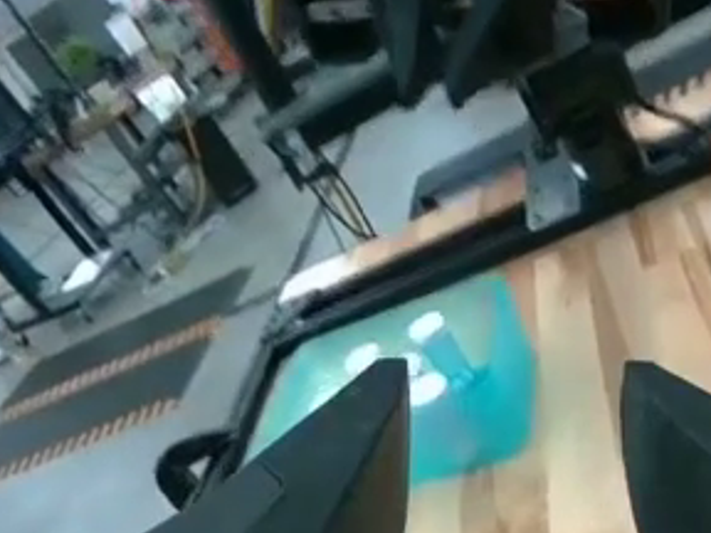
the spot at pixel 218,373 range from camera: 2.97 meters
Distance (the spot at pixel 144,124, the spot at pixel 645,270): 4.31 meters
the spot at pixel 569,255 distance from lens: 0.65 meters
